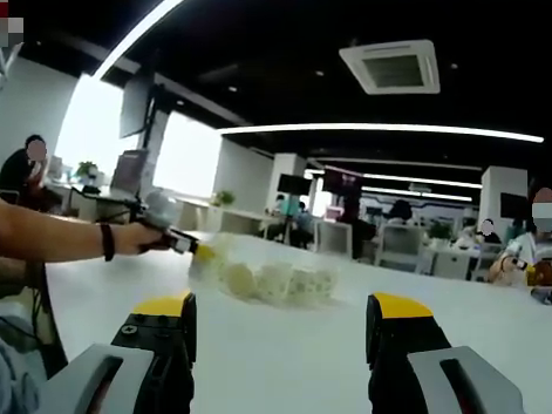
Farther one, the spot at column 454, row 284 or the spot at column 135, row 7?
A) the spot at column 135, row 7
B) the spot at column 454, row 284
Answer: A
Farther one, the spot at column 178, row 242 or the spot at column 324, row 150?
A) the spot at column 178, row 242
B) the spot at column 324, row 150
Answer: B
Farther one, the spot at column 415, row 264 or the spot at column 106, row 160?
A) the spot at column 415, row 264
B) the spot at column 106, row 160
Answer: B
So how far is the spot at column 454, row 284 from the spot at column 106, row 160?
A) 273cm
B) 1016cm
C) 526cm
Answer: C
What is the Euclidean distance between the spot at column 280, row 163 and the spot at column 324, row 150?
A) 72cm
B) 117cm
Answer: B
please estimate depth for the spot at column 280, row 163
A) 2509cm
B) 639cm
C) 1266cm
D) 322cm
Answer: B
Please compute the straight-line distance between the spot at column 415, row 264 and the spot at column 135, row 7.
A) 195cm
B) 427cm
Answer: B
